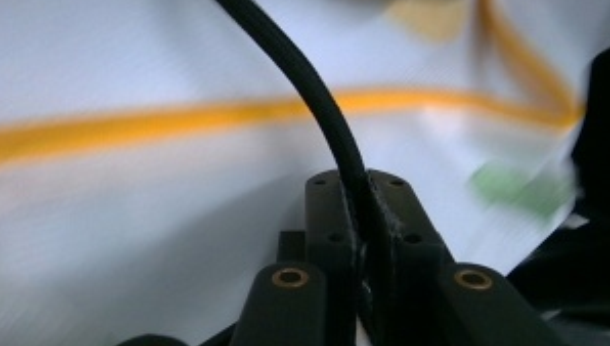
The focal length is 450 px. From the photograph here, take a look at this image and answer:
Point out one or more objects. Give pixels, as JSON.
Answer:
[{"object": "black cable", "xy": [312, 78]}]

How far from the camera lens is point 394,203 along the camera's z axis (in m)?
0.09

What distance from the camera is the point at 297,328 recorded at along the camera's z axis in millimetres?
61

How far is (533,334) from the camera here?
56mm

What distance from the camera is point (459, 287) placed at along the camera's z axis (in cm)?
6.6

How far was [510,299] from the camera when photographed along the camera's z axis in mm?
63

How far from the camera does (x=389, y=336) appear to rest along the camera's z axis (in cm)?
7.9

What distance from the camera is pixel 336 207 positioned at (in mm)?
90

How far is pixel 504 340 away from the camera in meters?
0.06
